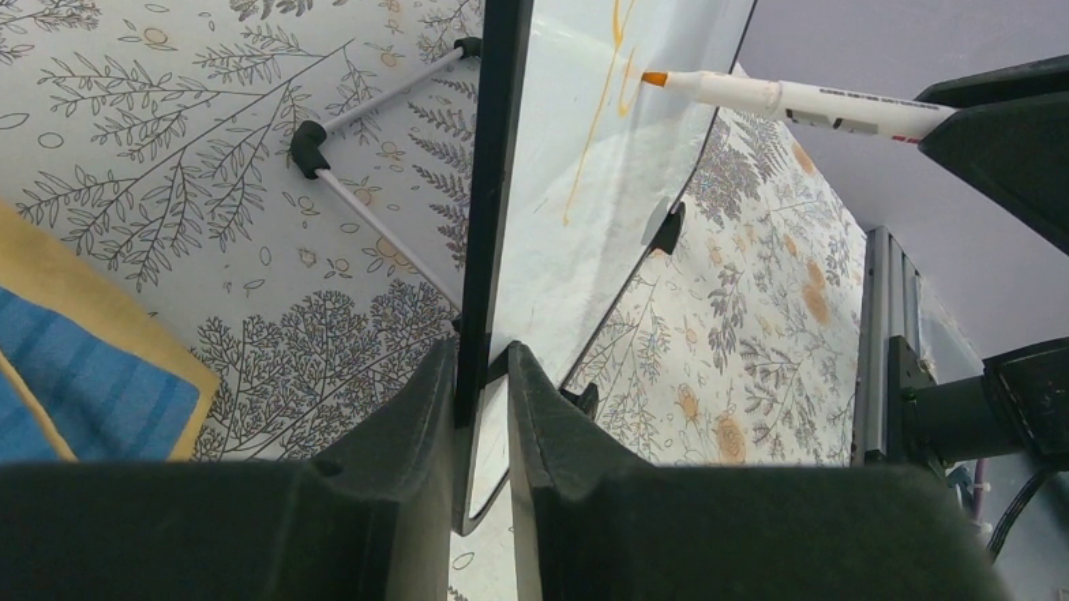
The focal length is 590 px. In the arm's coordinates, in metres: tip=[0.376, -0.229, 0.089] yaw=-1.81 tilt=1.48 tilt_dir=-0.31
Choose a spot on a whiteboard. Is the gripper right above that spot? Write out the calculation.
Whiteboard: at (641, 7)
Spot straight below the gripper: (484, 354)
Error right in the picture: about -0.007 m, after correcting for the viewing angle (in raw pixels, the point is right of the landing spot)
Error up in the picture: about 0.054 m
Picture right, in the arm's axes = (cos(yaw), sin(yaw)) = (cos(-1.81), sin(-1.81)) = (-0.237, -0.972)
Picture up, in the arm's axes = (-sin(yaw), cos(yaw)) = (0.972, -0.237)
Move = error right * picture right + error up * picture up = -0.007 * (-0.237, -0.972) + 0.054 * (0.972, -0.237) = (0.054, -0.006) m
Target = tip + move = (0.376, -0.229) + (0.054, -0.006) = (0.430, -0.235) m
Length of the move = sqrt(0.054^2 + (-0.006)^2) = 0.054 m
Lined up (within 0.02 m)? 0.054 >= 0.02, so no
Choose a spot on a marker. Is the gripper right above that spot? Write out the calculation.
Marker: at (901, 120)
Spot straight below the gripper: (484, 354)
Error right in the picture: about 0.067 m
Error up in the picture: about 0.049 m
Picture right, in the arm's axes = (cos(yaw), sin(yaw)) = (cos(-1.81), sin(-1.81)) = (-0.237, -0.972)
Picture up, in the arm's axes = (-sin(yaw), cos(yaw)) = (0.972, -0.237)
Move = error right * picture right + error up * picture up = 0.067 * (-0.237, -0.972) + 0.049 * (0.972, -0.237) = (0.032, -0.077) m
Target = tip + move = (0.376, -0.229) + (0.032, -0.077) = (0.408, -0.306) m
Length of the move = sqrt(0.032^2 + (-0.077)^2) = 0.083 m
Lined up (within 0.02 m)? 0.083 >= 0.02, so no
